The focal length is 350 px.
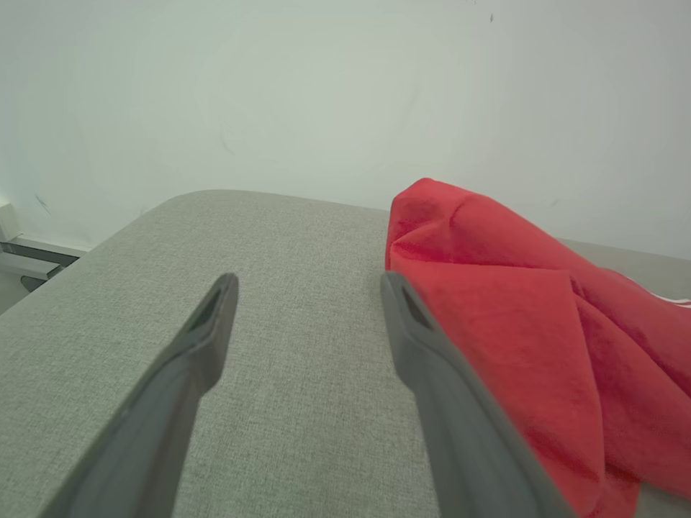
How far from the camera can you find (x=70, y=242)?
29.11 inches

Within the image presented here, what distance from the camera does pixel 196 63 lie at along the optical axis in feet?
1.848

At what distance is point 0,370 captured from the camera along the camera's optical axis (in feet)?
0.643

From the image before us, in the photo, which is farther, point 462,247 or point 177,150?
point 177,150

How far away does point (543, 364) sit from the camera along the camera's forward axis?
0.650 ft

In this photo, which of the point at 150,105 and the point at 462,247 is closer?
the point at 462,247

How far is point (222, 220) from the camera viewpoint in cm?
39.2

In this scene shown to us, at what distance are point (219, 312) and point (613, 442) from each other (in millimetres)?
222

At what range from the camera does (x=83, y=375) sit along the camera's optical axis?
0.654ft

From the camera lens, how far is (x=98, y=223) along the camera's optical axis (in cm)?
71.1

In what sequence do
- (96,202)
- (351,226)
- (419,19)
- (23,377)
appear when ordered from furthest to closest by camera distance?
(96,202)
(419,19)
(351,226)
(23,377)

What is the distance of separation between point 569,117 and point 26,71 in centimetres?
95.2

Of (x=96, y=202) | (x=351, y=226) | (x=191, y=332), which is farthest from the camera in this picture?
(x=96, y=202)

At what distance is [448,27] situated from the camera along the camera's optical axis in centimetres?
51.9

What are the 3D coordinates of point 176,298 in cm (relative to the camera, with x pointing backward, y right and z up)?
(-26.5, -13.6, -3.2)

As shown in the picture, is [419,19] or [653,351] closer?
[653,351]

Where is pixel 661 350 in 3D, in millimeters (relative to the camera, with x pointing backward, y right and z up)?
(-198, 171, -50)

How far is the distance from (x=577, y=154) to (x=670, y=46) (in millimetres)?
171

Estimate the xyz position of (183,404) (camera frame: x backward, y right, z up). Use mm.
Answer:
(-67, -33, -30)

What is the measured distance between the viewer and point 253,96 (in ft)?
1.901

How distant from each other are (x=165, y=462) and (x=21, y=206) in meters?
0.983

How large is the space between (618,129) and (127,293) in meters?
0.697

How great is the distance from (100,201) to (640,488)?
0.882 metres
